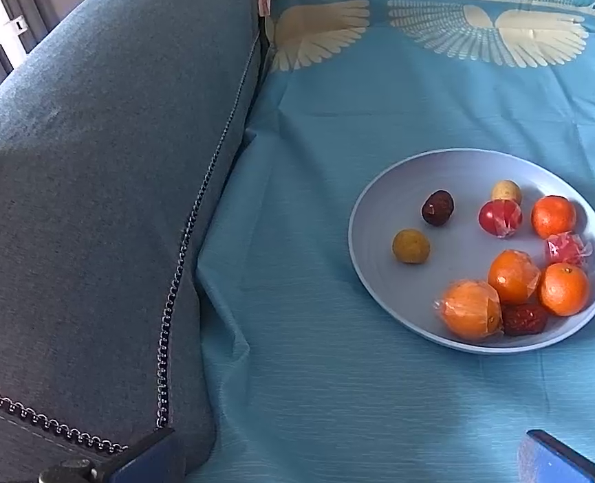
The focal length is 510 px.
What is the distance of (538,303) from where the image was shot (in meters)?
0.32

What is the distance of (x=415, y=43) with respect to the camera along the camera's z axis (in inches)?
23.59

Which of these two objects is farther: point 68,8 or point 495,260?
point 68,8

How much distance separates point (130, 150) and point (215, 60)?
187mm

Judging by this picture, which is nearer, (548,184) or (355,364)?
(355,364)

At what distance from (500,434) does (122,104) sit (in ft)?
1.09

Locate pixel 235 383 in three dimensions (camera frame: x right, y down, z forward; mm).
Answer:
(-39, 86, 306)

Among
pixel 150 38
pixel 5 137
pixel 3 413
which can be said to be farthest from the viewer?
pixel 150 38

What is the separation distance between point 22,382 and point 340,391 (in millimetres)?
190

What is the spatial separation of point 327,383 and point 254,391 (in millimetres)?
47

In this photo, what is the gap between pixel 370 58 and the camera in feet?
1.93

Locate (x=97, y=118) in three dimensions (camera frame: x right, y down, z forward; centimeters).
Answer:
(-13.3, -8.4, 31.7)

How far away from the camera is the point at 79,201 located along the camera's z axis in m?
0.28

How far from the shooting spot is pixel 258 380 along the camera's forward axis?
316 mm

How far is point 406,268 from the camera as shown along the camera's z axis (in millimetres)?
364

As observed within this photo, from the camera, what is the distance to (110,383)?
244mm

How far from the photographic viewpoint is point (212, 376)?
0.31 meters

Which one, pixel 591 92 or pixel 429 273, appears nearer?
pixel 429 273

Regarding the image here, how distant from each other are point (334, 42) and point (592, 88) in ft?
1.06

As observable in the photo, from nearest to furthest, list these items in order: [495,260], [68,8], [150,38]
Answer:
1. [495,260]
2. [150,38]
3. [68,8]

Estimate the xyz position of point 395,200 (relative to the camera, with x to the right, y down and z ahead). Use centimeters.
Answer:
(7.6, -3.3, 40.0)

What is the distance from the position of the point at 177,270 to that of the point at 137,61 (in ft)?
0.56

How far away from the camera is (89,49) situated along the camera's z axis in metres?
0.37
